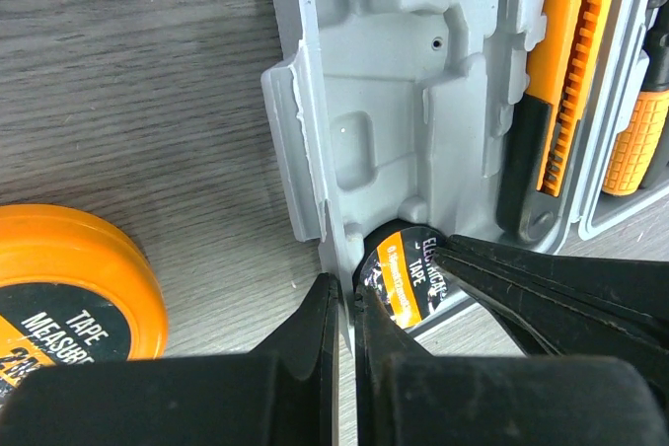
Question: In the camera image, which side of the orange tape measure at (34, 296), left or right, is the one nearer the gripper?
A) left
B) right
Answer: B) right

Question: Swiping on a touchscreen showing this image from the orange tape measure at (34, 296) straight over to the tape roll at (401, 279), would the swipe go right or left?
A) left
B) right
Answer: B) right

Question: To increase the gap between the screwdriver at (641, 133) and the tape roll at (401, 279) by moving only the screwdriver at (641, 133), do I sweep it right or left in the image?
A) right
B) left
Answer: A) right

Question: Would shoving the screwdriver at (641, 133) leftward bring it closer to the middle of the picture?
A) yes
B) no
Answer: A) yes

